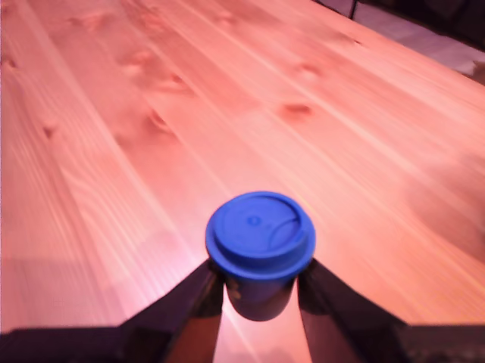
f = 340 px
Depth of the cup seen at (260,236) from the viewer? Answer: 10.0 centimeters
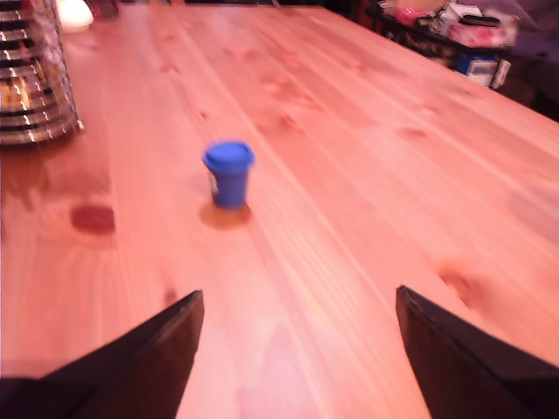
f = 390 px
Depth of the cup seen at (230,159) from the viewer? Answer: 26.6 centimeters
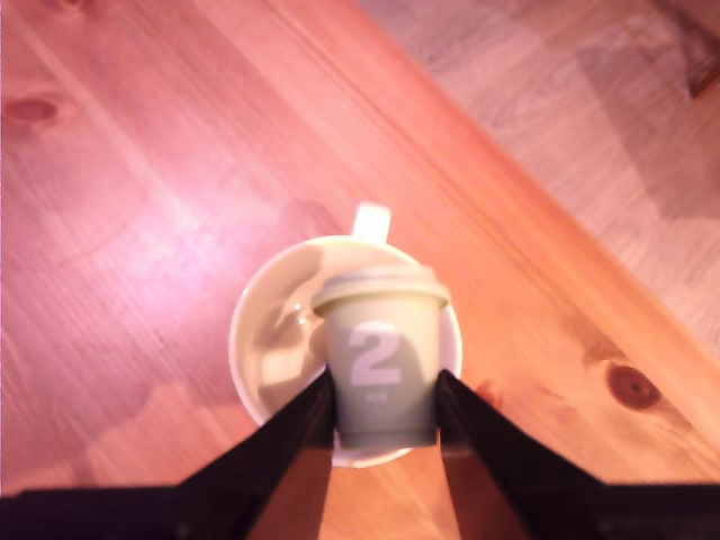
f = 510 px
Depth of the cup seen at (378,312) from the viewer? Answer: 11.6 centimeters
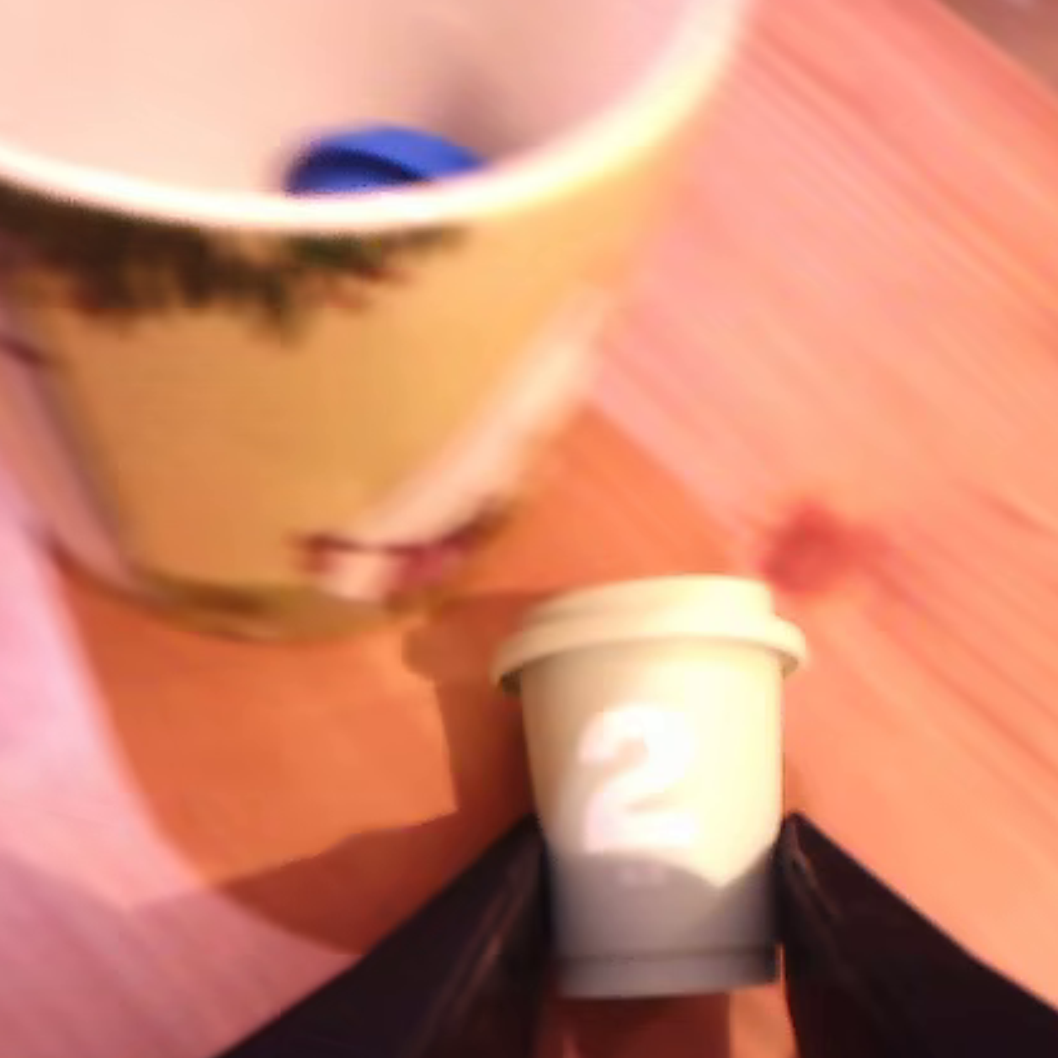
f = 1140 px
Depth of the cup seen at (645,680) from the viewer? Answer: 11.5 centimeters
